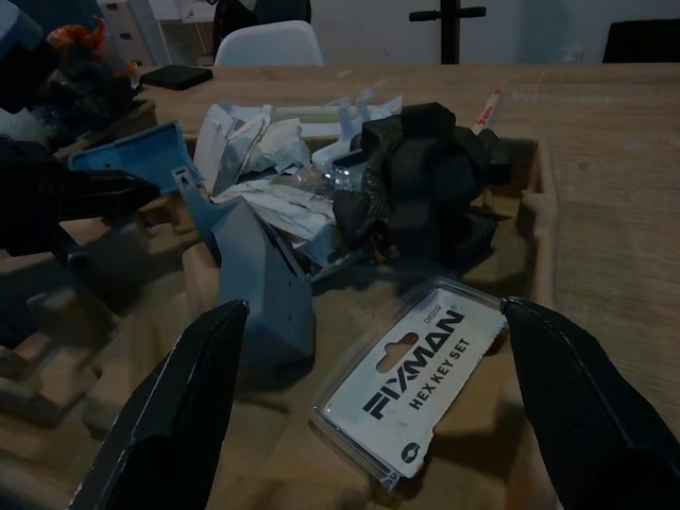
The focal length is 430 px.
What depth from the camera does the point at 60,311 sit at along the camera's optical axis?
234 mm

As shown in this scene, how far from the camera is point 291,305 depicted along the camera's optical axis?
20.5 centimetres

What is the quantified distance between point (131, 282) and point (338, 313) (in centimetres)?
14.8

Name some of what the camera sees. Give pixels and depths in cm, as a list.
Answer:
- hex key package (409,378): 18.5 cm

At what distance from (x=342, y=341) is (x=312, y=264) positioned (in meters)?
0.059

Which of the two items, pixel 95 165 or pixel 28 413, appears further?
pixel 95 165

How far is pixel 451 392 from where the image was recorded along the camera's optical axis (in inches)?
6.85

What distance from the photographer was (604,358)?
76 mm

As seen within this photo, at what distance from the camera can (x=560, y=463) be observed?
7.7cm

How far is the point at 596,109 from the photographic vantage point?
40.6 cm

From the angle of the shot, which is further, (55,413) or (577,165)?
(577,165)

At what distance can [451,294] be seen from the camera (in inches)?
8.74

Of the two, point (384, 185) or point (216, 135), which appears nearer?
point (384, 185)

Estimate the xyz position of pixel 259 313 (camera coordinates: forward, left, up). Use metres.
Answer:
(0.177, 0.035, -0.029)

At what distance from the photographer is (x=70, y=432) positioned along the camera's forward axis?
20.5 centimetres

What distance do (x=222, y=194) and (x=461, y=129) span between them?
6.56 inches

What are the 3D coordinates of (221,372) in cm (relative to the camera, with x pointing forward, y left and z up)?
(8.5, 2.4, -2.5)

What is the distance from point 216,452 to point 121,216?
241mm
